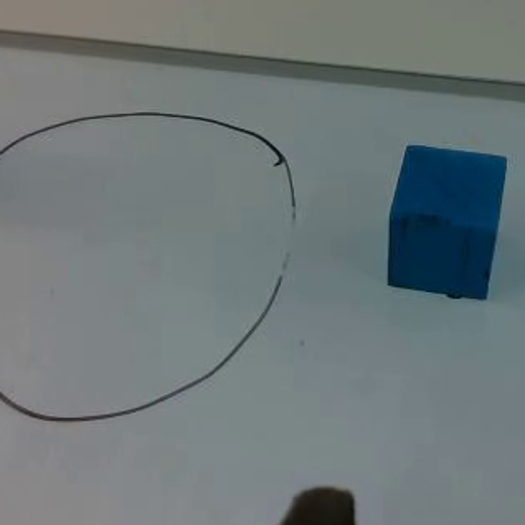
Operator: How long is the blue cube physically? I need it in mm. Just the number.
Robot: 70
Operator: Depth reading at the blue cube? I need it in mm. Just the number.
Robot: 456
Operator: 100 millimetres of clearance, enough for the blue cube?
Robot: Yes
